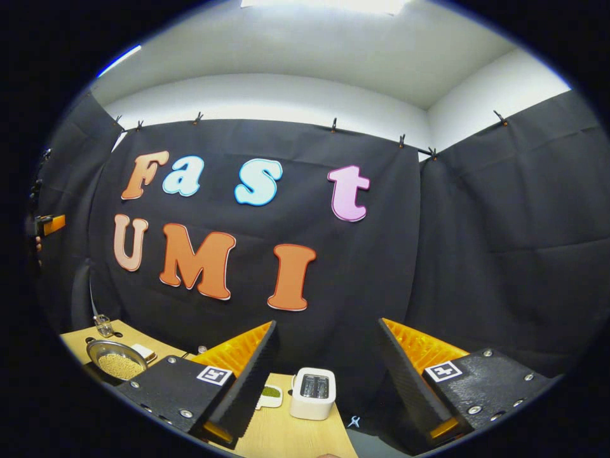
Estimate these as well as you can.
Operator: is the camera less than 160 centimetres away from the surface at <414, 261>
Return a boolean.
Robot: True
Operator: Compare the depth of the surface at <443, 158> and the surface at <209, 359>. Which is farther?
Robot: surface at <443, 158>
Operator: How far are the surface at <370, 326> and the surface at <209, 359> from each other? (Unit: cm)
Robot: 86.1
Operator: What's the z-distance of the surface at <370, 326> from the camera? (Unit: cm)
Robot: 76.8
